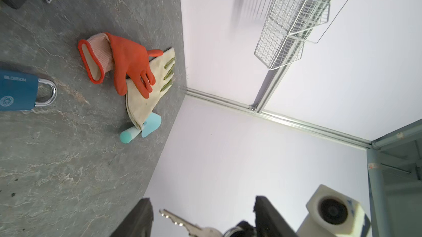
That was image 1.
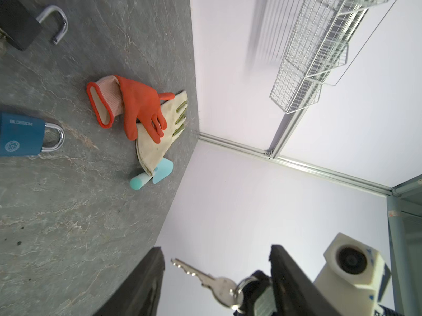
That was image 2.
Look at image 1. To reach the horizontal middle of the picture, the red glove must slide right.
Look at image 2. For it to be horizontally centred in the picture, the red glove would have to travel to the right.
